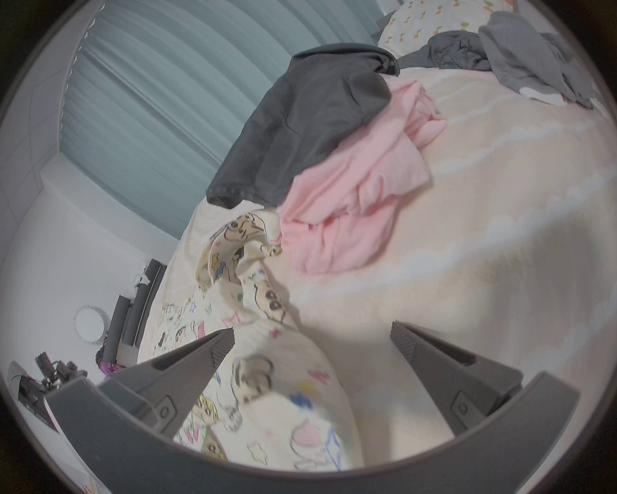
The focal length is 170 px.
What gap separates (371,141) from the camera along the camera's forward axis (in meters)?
0.094

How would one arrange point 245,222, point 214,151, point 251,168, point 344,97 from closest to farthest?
point 344,97 < point 251,168 < point 245,222 < point 214,151

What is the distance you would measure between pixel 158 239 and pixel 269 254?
272.1 centimetres

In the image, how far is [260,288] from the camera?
0.452 feet

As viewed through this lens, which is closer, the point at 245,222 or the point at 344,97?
the point at 344,97

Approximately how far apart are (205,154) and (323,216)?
164.0 cm

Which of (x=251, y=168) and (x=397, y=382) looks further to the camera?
(x=251, y=168)

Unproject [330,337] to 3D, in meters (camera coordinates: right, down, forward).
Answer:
(0.015, 0.060, 0.102)

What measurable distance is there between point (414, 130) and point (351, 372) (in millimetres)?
211

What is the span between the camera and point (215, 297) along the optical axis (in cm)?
15.0

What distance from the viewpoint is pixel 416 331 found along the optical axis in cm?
6.6

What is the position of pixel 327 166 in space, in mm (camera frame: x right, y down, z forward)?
(13, -53, 101)

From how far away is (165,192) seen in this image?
4.808 ft

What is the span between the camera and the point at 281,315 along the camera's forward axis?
0.120 m

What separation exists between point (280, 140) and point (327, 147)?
0.181 feet

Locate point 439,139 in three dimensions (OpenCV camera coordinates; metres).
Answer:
(0.137, -0.113, 0.125)

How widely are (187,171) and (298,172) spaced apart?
1821 millimetres

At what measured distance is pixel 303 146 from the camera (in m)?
0.113

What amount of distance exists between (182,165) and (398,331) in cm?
191.3

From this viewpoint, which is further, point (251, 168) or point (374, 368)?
point (251, 168)

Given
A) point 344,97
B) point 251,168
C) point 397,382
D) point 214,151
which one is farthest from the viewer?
point 214,151

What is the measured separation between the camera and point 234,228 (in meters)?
0.170

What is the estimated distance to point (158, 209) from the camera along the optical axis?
1.648 metres
